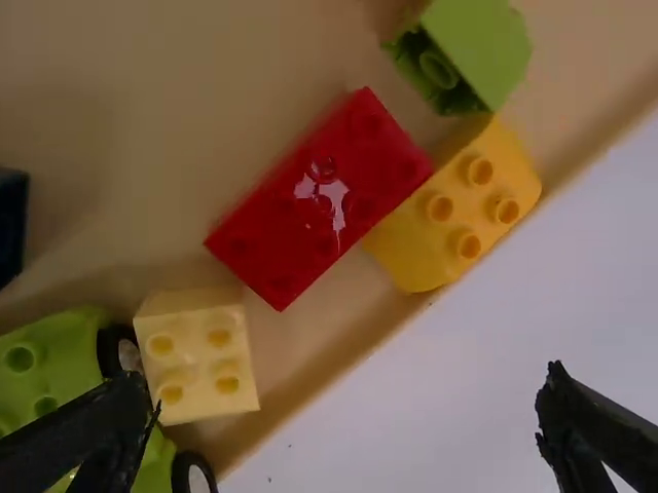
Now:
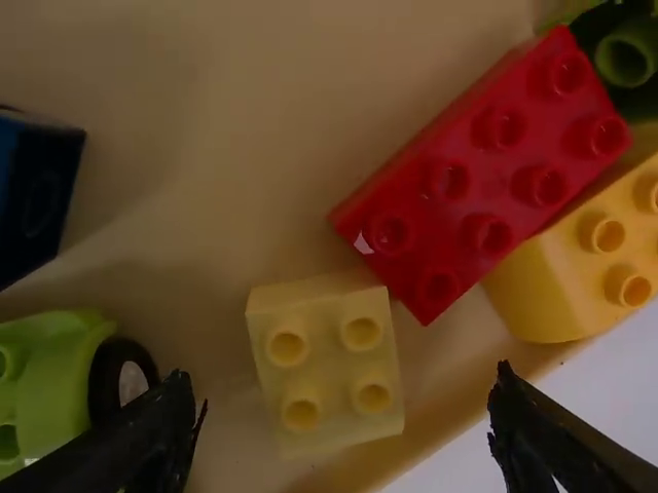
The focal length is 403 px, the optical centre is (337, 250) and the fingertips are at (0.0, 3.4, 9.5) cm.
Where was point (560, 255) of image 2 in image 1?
[414, 221]
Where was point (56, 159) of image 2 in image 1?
[6, 205]
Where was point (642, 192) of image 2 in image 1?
[462, 172]
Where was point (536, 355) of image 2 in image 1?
[412, 301]
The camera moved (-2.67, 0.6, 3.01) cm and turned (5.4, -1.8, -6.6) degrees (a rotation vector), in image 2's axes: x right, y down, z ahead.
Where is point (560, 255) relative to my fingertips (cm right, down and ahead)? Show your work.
In image 1: (414, 221)
Lens distortion: small
Without the rotation = (414, 221) rotated by (-5.4, 1.8, 6.6) degrees = (428, 269)
Shift in x = 428 − 560 = -132 px
Pixels from centre = 428 − 337 = 91 px
Depth = (focal length × move right − pixels from centre × move ahead) ÷ shift = (403 × (-2.67) − 91 × 3.01) ÷ (-132) = (-1076.01 − 273.91) ÷ (-132) = -1349.92 ÷ (-132) = 10.2 cm
Right of the camera = (x − centre x) × depth ÷ focal length = (560 − 337) × 10.2 ÷ 403 = 5.6 cm
Down from the camera = (y − centre y) × depth ÷ focal length = (255 − 250) × 10.2 ÷ 403 = 0.1 cm
From the fingertips = (right, down, depth) − fingertips = (5.6, 0.1, 10.2) − (0.0, 3.4, 9.5) = (5.6, -3.3, 0.7) cm
Between the fingers? no
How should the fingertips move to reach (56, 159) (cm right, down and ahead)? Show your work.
In image 1: (6, 205)
Lens distortion: small
Without the rotation = (6, 205) rotated by (-5.4, 1.8, 6.6) degrees = (35, 208)
Shift in y = 208 − 159 = 49 px
Pixels from centre = 208 − 250 = -42 px
Depth = (focal length × move down − pixels from centre × move ahead) ÷ shift = (403 × 0.6 − (-42) × 3.01) ÷ 49 = (241.8 − (-126.42)) ÷ 49 = 368.22 ÷ 49 = 7.5 cm
Right of the camera = (x − centre x) × depth ÷ focal length = (56 − 337) × 7.5 ÷ 403 = -5.2 cm
Down from the camera = (y − centre y) × depth ÷ focal length = (159 − 250) × 7.5 ÷ 403 = -1.7 cm
From the fingertips = (right, down, depth) − fingertips = (-5.2, -1.7, 7.5) − (0.0, 3.4, 9.5) = (-5.2, -5.1, -2.0) cm
Between the fingers? no
